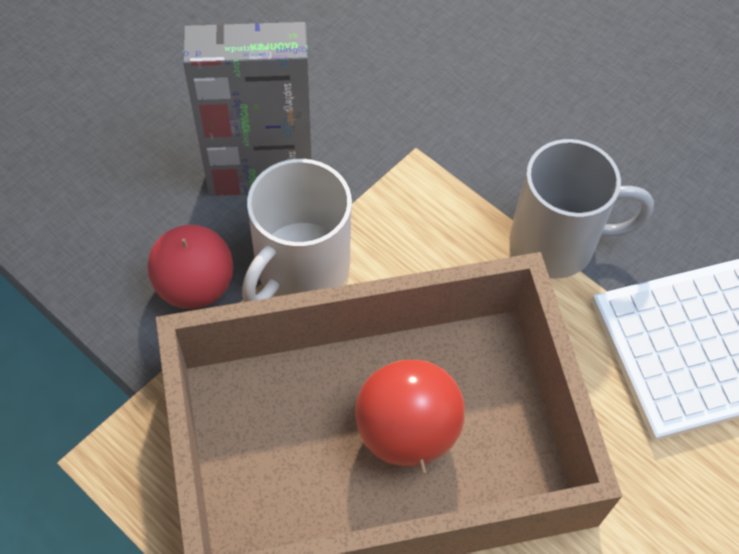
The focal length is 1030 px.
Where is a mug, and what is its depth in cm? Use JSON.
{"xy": [298, 216], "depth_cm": 89.0}
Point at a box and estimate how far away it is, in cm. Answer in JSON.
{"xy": [248, 99], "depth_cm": 80.4}
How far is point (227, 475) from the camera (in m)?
0.79
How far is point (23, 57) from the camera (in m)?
0.99
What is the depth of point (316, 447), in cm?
80.0
